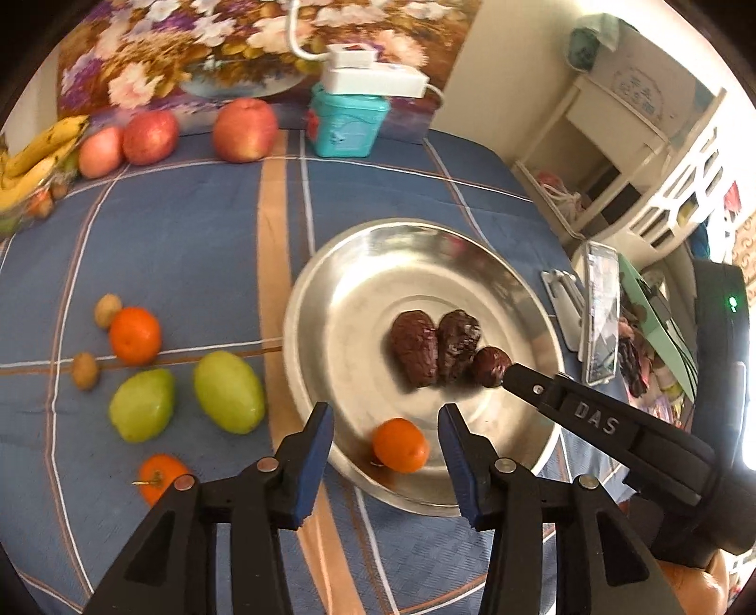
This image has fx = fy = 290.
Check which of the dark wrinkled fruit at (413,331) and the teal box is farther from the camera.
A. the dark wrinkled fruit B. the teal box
B
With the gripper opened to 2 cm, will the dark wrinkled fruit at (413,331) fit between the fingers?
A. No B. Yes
A
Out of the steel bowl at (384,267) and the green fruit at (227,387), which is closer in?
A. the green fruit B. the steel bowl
A
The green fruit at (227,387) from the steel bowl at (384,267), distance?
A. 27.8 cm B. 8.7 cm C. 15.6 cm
C
